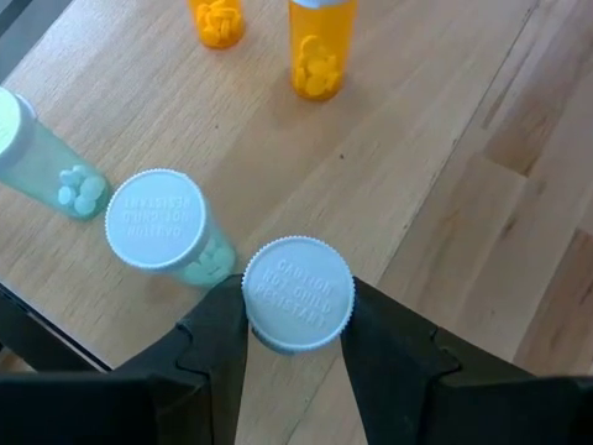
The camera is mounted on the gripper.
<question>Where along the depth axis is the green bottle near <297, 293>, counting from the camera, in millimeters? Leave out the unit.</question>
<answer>92</answer>
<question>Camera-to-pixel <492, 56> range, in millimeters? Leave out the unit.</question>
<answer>179</answer>
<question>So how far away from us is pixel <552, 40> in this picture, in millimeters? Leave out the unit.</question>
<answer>350</answer>
